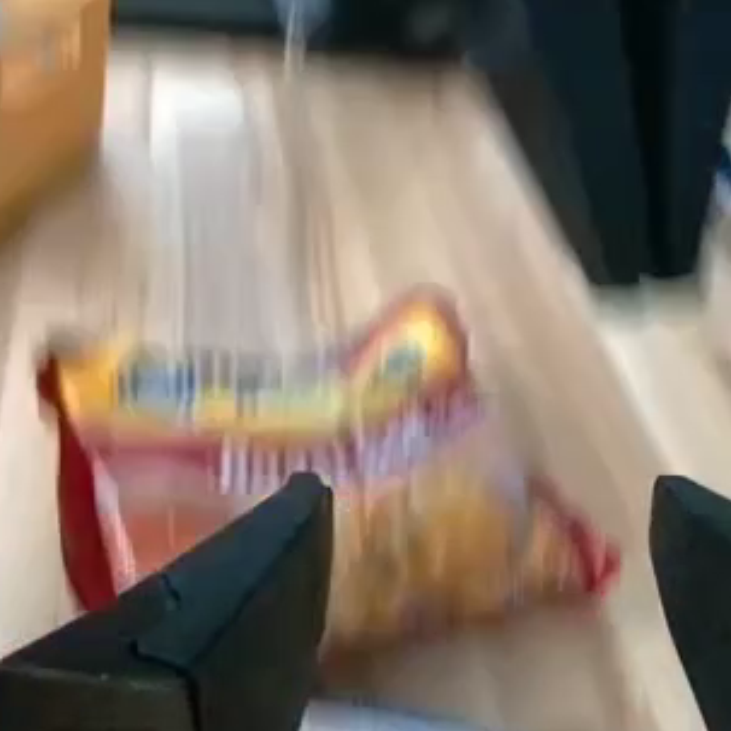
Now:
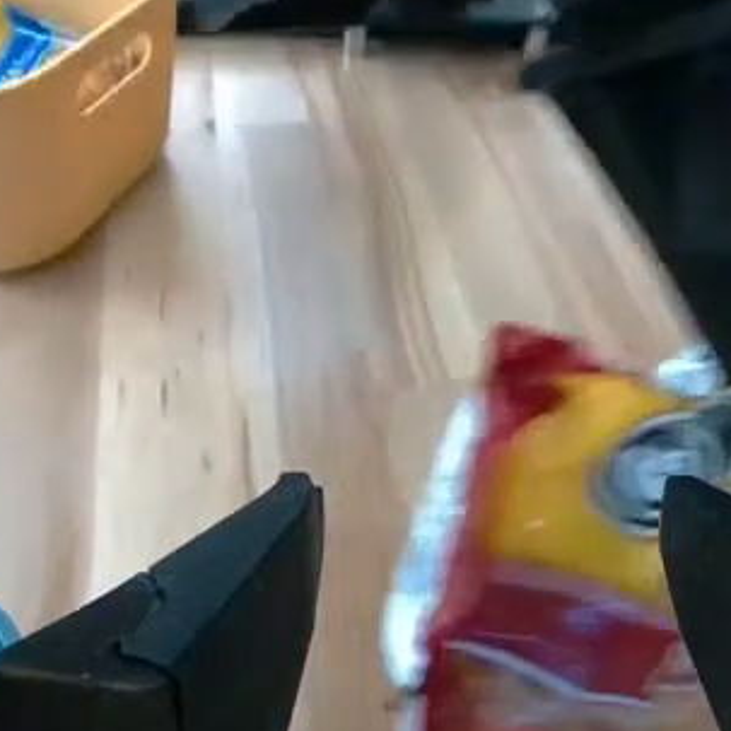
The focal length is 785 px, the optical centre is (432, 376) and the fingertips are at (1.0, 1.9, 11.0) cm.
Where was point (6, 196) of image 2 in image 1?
out of view
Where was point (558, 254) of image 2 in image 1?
[474, 254]
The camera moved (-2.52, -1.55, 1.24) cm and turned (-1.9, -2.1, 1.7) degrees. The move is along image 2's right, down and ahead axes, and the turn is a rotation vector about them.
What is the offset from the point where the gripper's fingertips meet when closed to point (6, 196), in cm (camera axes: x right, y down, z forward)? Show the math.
In image 1: out of view, so can't triangulate
Depth ≈ 25.4 cm
Right of the camera = (x - centre x) × depth / focal length = (6 - 432) × 25.4 / 785 = -13.8 cm
Down from the camera = (y - centre y) × depth / focal length = (196 - 376) × 25.4 / 785 = -5.8 cm
From the fingertips = (right, down, depth) - fingertips = (-13.8, -5.8, 25.4) - (1.0, 1.9, 11.0) = (-14.8, -7.7, 14.4) cm
Is that point where the fingertips would close? no
